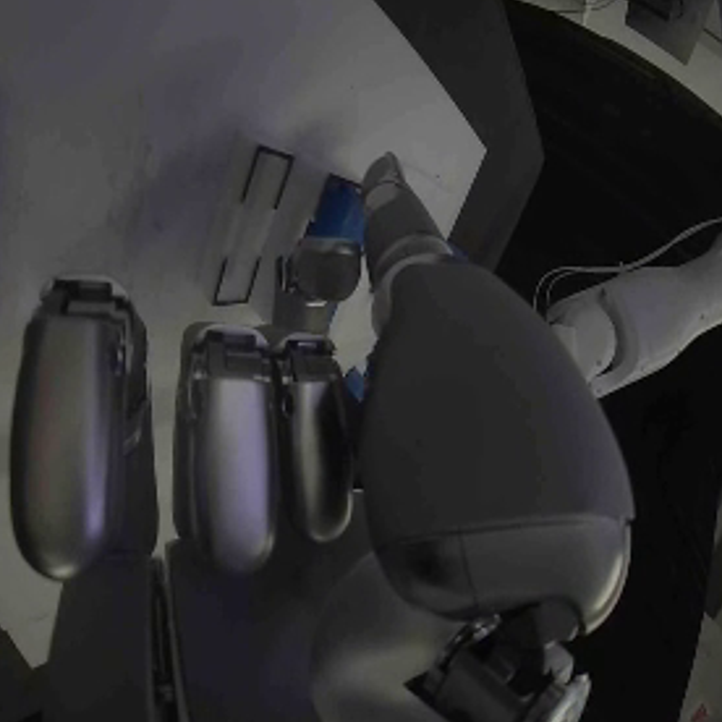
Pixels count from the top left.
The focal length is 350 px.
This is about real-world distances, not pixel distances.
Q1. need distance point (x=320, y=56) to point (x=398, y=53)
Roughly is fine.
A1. Estimated: 59 mm.

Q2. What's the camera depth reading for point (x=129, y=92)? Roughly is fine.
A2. It's about 78 mm away.

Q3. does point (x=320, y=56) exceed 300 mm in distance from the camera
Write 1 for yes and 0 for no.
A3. 0

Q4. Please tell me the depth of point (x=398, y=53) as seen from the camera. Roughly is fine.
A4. That's 159 mm.

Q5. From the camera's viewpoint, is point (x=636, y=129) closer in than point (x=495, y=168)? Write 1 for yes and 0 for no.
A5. 0

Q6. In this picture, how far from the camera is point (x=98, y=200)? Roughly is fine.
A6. Looks like 87 mm.

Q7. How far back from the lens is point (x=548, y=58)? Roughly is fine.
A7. 1071 mm, roughly.

